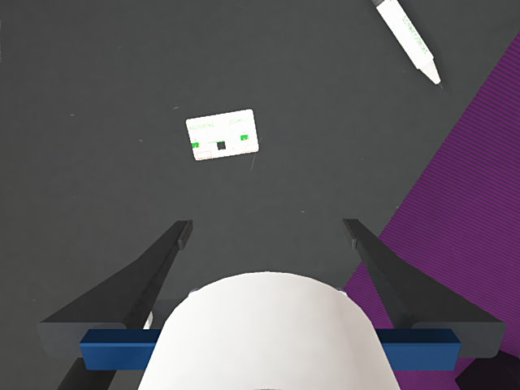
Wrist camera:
I want to know how far the card is from the camera. (in millimetres) Number only. -> 404
move needed by the fingertips to reach the marker, gripper frame
(in millimetres) -> 156 right, then 109 up, then 241 forward
which direction should the robot hand go, and how much, to face point (335, 245) straight on
(in millimetres) -> 106 right, then 167 down
In gripper-forward terms, how far away is point (303, 158) from the tips? (in millimetres) Number only. -> 263
